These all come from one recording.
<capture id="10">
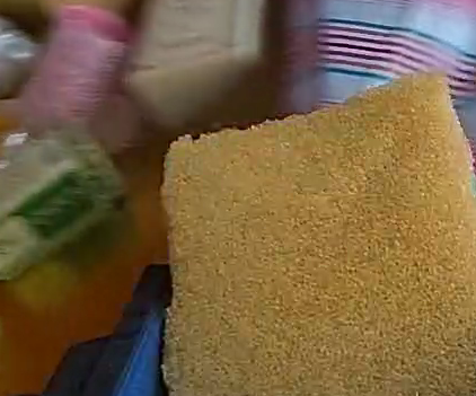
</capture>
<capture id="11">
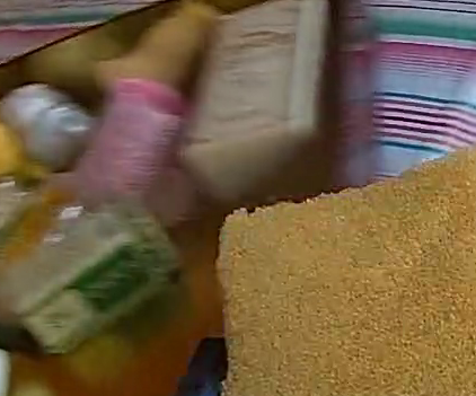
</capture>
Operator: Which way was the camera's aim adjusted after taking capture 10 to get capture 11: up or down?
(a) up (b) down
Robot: (a) up
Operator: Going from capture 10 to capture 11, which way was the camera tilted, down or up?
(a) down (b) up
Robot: (b) up
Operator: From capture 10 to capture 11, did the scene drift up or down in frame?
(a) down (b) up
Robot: (a) down
